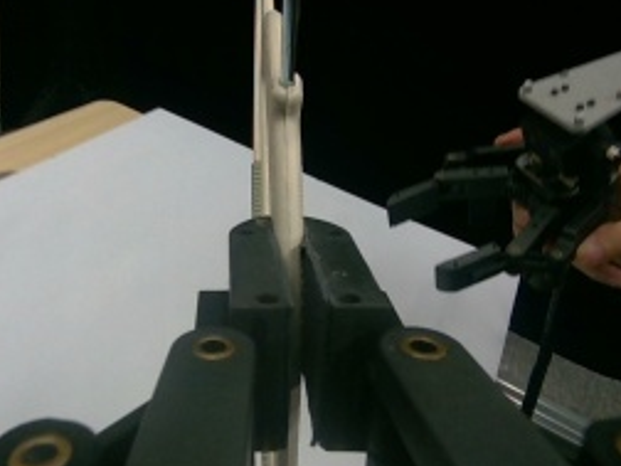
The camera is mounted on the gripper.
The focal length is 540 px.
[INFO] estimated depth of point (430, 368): 70 millimeters.
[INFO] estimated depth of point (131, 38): 1338 millimeters.
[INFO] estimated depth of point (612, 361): 1219 millimeters.
